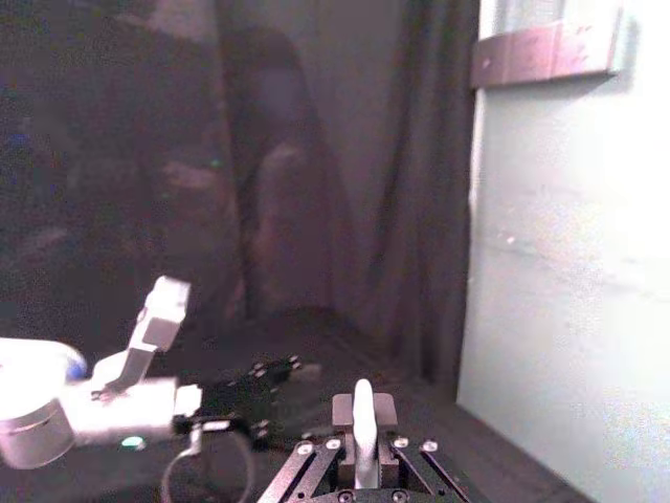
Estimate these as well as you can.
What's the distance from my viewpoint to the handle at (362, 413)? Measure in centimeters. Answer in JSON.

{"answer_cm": 14.1}

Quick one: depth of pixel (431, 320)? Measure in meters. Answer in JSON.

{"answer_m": 0.955}

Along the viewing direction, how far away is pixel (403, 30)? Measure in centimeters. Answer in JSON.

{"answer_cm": 80.2}

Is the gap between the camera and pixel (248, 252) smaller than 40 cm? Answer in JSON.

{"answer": false}

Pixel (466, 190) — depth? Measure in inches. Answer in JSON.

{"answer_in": 34.5}

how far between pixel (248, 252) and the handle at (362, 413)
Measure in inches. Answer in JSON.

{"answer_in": 29.4}

